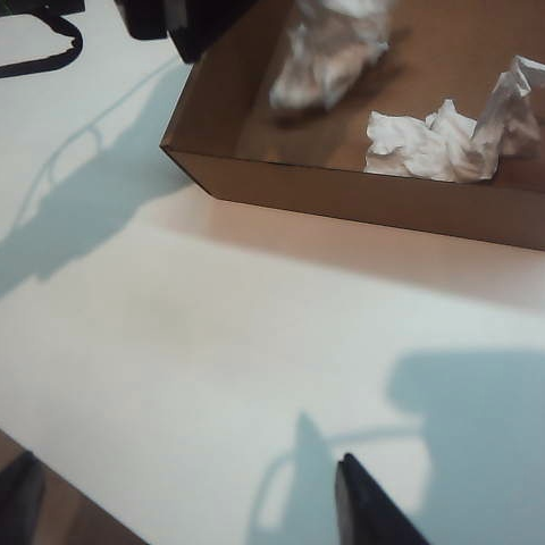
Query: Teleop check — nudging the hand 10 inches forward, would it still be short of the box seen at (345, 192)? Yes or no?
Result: no
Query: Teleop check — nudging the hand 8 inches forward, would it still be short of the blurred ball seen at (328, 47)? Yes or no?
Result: yes
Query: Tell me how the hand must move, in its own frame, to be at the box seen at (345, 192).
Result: right 2.3 inches, then down 0.8 inches, then forward 7.2 inches
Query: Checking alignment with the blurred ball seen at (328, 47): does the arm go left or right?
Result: right
